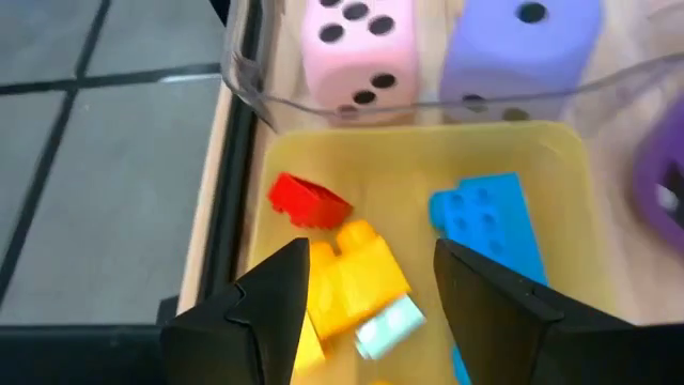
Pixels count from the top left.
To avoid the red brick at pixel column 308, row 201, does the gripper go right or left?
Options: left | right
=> right
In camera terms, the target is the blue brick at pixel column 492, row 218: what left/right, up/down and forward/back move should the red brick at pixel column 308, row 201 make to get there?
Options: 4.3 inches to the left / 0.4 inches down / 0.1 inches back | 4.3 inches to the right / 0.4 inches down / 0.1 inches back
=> 4.3 inches to the right / 0.4 inches down / 0.1 inches back
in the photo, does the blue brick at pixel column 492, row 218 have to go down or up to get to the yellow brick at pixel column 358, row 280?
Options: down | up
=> down
